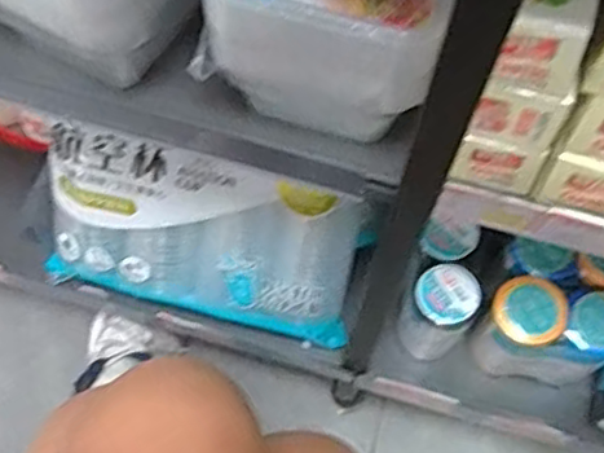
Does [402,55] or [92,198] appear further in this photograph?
[92,198]

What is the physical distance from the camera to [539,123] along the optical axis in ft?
1.26

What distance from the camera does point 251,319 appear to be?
0.68m

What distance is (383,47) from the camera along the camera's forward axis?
0.36 metres

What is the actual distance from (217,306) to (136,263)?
80 millimetres

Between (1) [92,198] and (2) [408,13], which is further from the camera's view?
(1) [92,198]

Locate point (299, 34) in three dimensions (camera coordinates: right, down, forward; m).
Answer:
(-0.001, -0.088, 0.363)

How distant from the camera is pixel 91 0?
0.37 m

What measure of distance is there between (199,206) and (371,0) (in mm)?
310

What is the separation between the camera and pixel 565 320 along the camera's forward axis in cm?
60.5

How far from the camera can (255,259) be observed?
0.66m

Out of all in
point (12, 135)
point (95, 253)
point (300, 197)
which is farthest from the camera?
point (12, 135)

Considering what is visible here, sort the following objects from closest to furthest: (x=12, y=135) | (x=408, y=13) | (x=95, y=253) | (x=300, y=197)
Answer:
1. (x=408, y=13)
2. (x=300, y=197)
3. (x=95, y=253)
4. (x=12, y=135)

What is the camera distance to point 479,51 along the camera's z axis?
10.39 inches

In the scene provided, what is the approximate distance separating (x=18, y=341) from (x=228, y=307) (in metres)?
0.29

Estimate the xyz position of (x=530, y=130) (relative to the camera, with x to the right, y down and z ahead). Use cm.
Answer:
(11.3, -4.8, 38.9)

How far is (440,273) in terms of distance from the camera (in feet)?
2.03

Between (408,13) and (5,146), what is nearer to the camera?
(408,13)

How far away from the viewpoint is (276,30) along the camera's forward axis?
0.37 m

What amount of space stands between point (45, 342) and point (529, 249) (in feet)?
1.69

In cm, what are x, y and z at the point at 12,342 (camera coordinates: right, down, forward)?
(-31.1, 12.4, 84.7)

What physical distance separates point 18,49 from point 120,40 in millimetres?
94

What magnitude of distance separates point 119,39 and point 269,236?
0.897 ft
